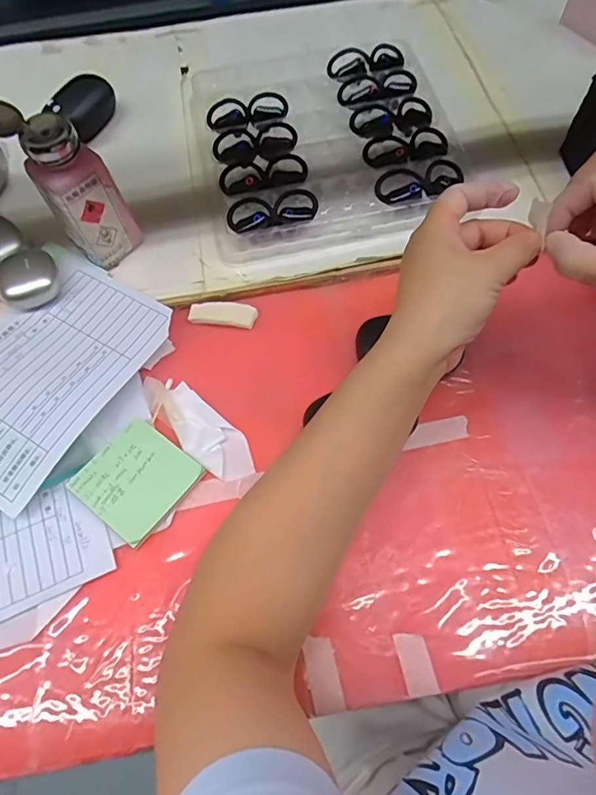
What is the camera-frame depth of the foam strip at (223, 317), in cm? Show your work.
Edges: (189, 310), (257, 317)
Real size parallel to the image plane ≈ 6.4 cm
Size in pixels = √((257 - 189)² + (317 - 310)²) = 68 px
Focal length ≈ 490 px
Depth = focal length · real size / size in pixels = 490 · 6.4 / 68 = 46.1 cm
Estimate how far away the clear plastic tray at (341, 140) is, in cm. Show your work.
Edges: (203, 183), (451, 133)
Real size parallel to the image plane ≈ 26.3 cm
Size in pixels = √((451 - 203)² + (183 - 133)²) = 253 px
Depth = focal length · real size / size in pixels = 490 · 26.3 / 253 = 50.9 cm
